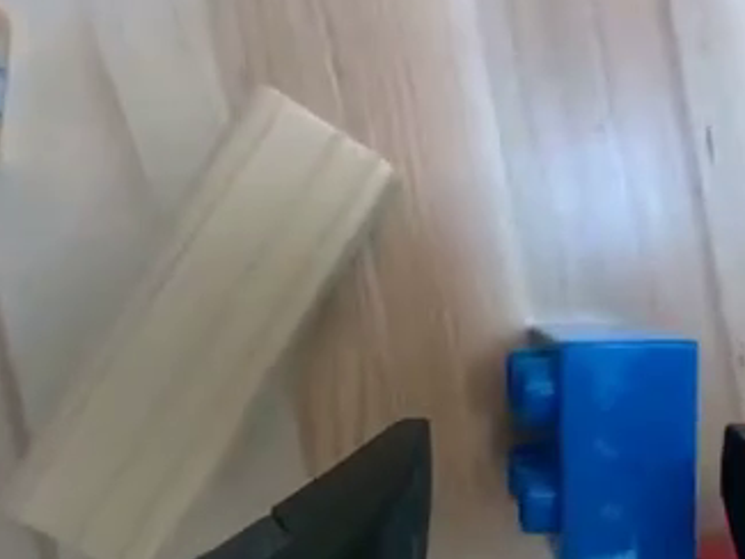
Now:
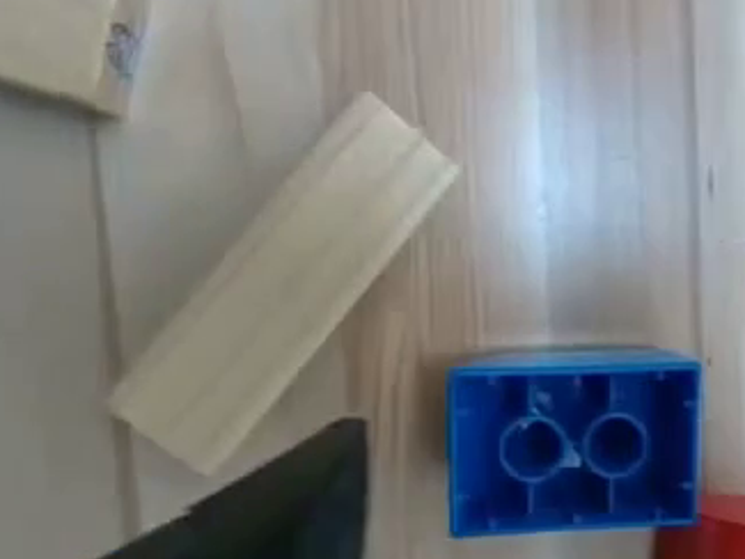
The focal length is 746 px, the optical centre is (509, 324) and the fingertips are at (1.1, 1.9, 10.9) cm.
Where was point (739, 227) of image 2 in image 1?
out of view
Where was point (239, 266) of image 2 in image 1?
[140, 314]
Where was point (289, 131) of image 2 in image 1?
[194, 152]
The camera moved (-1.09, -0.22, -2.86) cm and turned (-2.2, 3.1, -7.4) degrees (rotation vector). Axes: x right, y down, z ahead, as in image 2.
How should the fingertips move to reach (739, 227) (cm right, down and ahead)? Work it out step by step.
Same point in image 1: out of view, so can't triangulate
Depth by eye: about 16.2 cm
Right of the camera = (x - centre x) * depth / focal length = (739 - 509) * 16.2 / 746 = 5.0 cm
Down from the camera = (y - centre y) * depth / focal length = (227 - 324) * 16.2 / 746 = -2.1 cm
From the fingertips = (right, down, depth) - fingertips = (5.0, -2.1, 16.2) - (1.1, 1.9, 10.9) = (3.9, -4.0, 5.3) cm
Between the fingers? no
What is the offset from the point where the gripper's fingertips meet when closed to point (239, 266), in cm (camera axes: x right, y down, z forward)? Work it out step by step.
Same point in image 1: (140, 314)
Lens distortion: small
With the camera's turn undone = (140, 314) rotated by (2.2, -3.1, 7.4) degrees = (94, 233)
Shift in x = 94 - 239 = -145 px
Pixels from centre = 94 - 509 = -415 px
Depth = (focal length * move right - pixels from centre * move ahead) / shift = (746 * (-1.09) - (-415) * (-2.86)) / (-145) = (-813.14 - 1186.9) / (-145) = -2000.04 / (-145) = 13.8 cm
Right of the camera = (x - centre x) * depth / focal length = (239 - 509) * 13.8 / 746 = -5.0 cm
Down from the camera = (y - centre y) * depth / focal length = (266 - 324) * 13.8 / 746 = -1.1 cm
From the fingertips = (right, down, depth) - fingertips = (-5.0, -1.1, 13.8) - (1.1, 1.9, 10.9) = (-6.1, -3.0, 2.9) cm
Between the fingers? no
